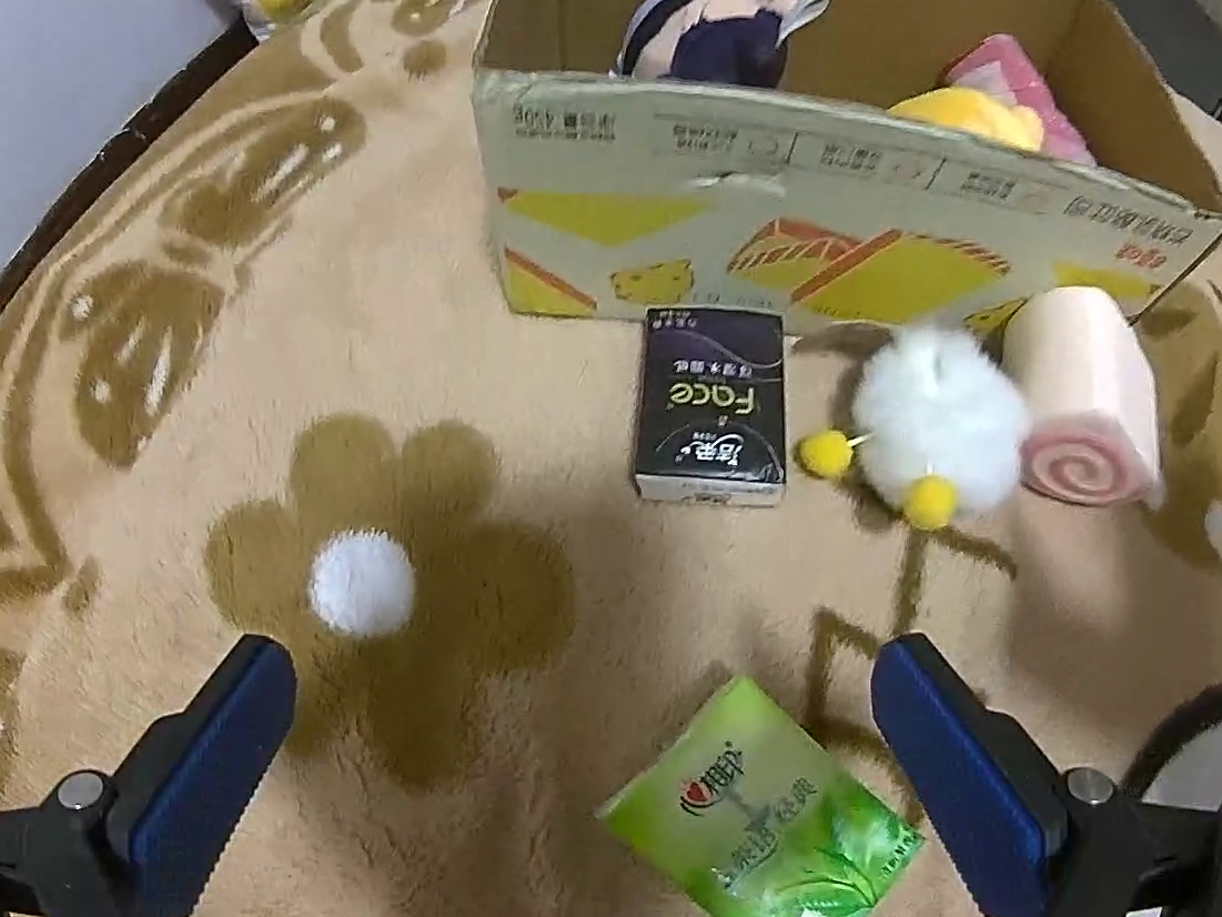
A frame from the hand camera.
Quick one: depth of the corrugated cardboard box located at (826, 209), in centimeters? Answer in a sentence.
From the viewpoint of this photo, the corrugated cardboard box located at (826, 209) is 17.7 cm away.
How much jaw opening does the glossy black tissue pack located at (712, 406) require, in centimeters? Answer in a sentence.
The glossy black tissue pack located at (712, 406) is approximately 4.8 cm in width.
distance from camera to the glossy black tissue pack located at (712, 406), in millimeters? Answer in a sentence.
The camera sees the glossy black tissue pack located at (712, 406) at a depth of 213 mm.
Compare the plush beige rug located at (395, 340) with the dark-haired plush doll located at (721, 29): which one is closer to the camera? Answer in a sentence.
Between the plush beige rug located at (395, 340) and the dark-haired plush doll located at (721, 29), the one closer to the camera is the dark-haired plush doll.
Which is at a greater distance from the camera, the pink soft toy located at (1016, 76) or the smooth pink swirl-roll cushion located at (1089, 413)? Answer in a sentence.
Measured from the camera, the farther of the pink soft toy located at (1016, 76) and the smooth pink swirl-roll cushion located at (1089, 413) is the pink soft toy.
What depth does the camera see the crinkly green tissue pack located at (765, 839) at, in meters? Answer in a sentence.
The crinkly green tissue pack located at (765, 839) lies at roughly 0.145 m from the camera.
